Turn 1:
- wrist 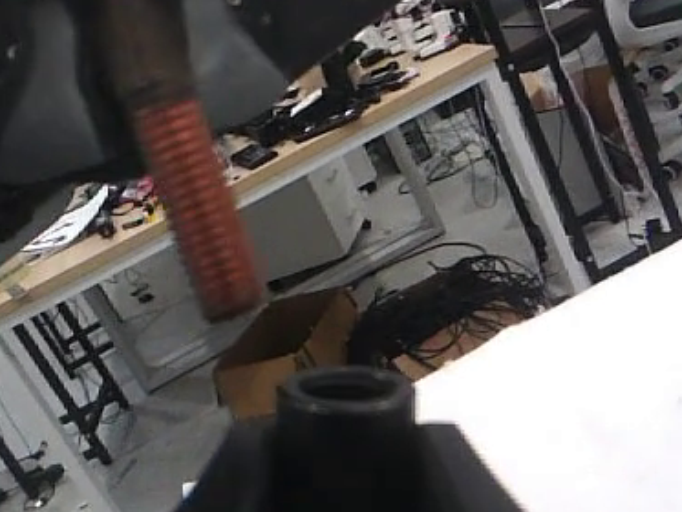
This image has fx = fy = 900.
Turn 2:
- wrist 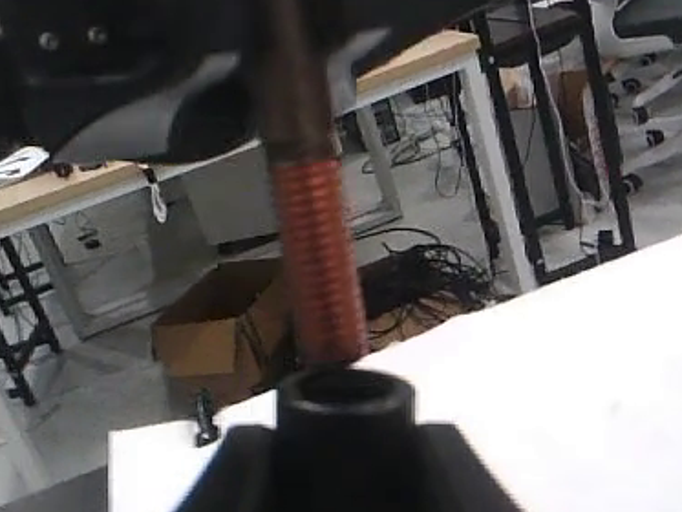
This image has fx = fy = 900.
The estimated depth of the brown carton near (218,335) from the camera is 7 feet.
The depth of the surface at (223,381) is 7 feet.
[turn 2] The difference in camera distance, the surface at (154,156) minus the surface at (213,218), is -10 feet.
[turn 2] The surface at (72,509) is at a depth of 2 feet.
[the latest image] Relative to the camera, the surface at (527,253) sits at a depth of 7 feet.
